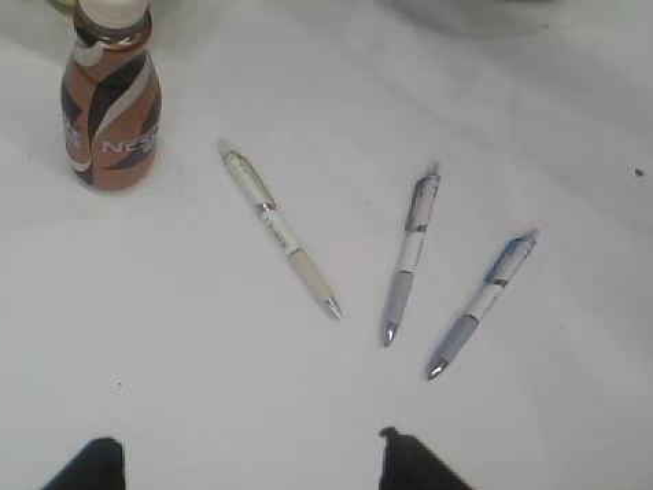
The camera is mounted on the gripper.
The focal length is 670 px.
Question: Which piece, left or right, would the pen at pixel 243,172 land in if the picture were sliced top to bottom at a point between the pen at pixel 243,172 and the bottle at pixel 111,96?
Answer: right

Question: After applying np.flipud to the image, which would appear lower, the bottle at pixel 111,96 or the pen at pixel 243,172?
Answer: the bottle

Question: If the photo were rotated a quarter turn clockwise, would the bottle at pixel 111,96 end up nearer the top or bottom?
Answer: top

